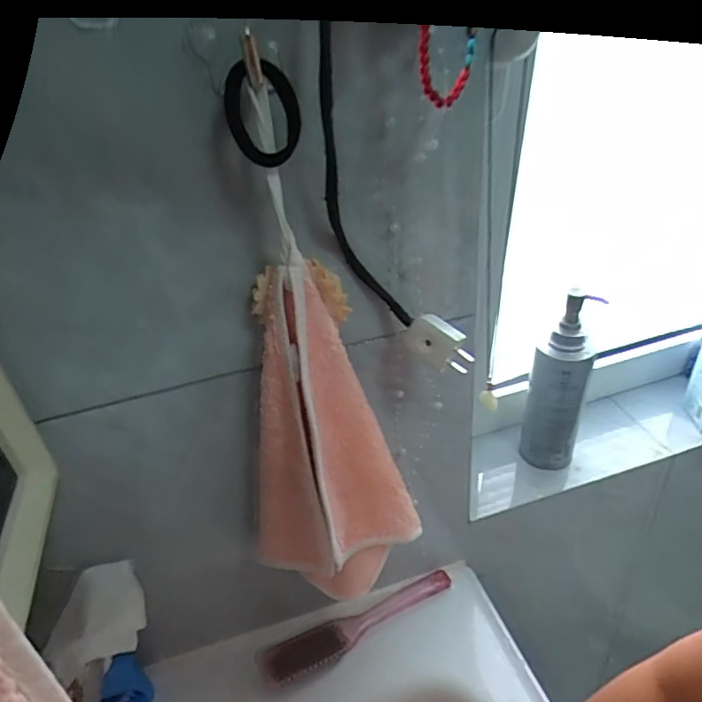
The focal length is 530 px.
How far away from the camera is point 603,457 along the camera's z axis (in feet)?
2.317

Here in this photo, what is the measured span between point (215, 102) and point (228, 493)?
35.7 centimetres

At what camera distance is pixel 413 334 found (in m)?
0.422

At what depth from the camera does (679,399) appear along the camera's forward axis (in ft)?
2.590

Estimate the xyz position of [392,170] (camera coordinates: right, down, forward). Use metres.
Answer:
(0.030, -0.129, 0.380)

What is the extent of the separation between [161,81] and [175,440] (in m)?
0.278

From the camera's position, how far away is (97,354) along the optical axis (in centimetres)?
39.4

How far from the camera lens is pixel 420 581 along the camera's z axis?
2.091ft

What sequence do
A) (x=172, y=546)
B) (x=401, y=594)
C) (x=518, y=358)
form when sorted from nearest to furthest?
(x=172, y=546), (x=401, y=594), (x=518, y=358)

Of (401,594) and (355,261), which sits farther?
(401,594)

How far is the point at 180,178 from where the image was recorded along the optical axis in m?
0.349

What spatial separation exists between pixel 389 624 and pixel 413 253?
1.392 ft

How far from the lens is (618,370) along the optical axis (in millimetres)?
771

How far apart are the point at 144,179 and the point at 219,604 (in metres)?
0.467

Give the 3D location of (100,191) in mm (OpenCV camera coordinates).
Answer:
(-163, -104, 345)

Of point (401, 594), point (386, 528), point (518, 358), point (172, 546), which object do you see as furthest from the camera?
point (518, 358)

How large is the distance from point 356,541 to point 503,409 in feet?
1.093

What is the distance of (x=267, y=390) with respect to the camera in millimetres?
409

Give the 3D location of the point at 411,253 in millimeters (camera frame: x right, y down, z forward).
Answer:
(48, -76, 415)

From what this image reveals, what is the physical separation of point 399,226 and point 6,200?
0.855ft

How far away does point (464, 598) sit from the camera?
62.0 cm

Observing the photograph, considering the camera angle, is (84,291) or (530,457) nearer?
(84,291)
